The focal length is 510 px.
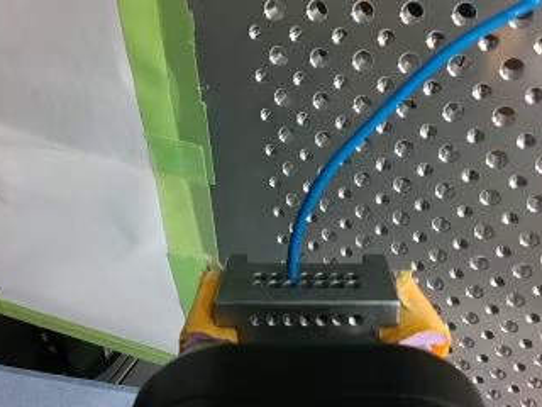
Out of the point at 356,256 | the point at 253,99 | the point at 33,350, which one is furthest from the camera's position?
the point at 33,350

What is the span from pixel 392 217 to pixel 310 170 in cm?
4.9

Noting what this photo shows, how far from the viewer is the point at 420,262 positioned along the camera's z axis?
270 mm

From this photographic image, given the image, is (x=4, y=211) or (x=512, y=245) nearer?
(x=512, y=245)

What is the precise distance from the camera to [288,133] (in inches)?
10.32

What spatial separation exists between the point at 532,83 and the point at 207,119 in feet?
0.52

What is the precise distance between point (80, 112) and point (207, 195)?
95 millimetres

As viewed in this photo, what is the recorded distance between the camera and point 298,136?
258mm

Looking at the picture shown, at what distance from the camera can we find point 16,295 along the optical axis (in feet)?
1.67

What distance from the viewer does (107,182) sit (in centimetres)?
34.9

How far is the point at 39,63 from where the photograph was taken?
0.32 meters

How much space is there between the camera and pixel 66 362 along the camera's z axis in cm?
94.5

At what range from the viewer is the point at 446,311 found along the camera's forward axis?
0.28 metres

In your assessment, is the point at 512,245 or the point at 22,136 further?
the point at 22,136

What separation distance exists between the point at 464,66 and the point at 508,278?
0.11 meters

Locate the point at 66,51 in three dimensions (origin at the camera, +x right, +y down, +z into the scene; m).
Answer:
(-0.116, -0.086, 0.300)

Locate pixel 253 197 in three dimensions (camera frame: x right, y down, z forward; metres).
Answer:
(-0.010, -0.003, 0.295)

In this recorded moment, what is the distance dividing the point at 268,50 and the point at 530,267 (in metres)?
0.16

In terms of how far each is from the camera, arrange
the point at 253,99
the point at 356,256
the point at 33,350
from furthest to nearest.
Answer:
1. the point at 33,350
2. the point at 356,256
3. the point at 253,99

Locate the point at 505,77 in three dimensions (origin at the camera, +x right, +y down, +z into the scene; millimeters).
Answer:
(94, -50, 201)

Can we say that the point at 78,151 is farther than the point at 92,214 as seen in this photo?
No

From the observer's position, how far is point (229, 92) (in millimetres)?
261

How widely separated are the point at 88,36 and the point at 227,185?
0.11 m
